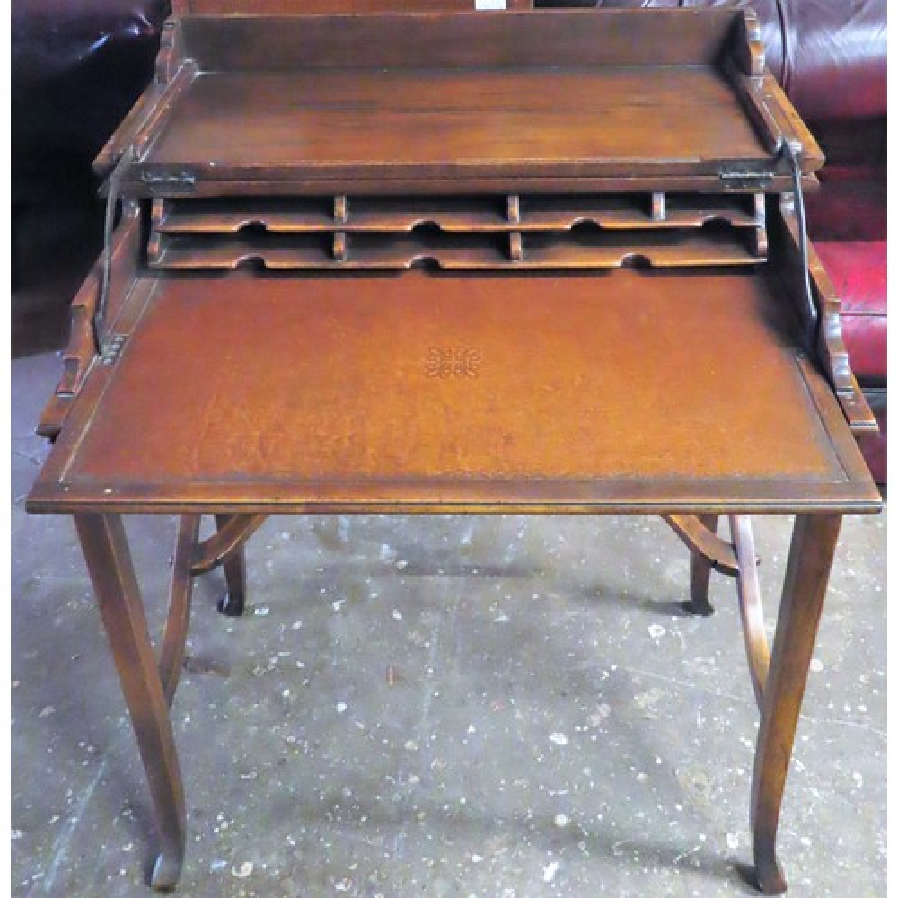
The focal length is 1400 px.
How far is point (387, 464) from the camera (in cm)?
140.7
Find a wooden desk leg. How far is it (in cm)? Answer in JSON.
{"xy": [137, 683], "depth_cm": 164.0}
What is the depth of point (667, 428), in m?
1.432
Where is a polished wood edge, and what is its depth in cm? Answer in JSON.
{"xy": [464, 507], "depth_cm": 137.7}
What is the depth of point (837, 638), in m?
2.147
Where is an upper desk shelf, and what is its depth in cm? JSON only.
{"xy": [458, 106], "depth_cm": 170.9}
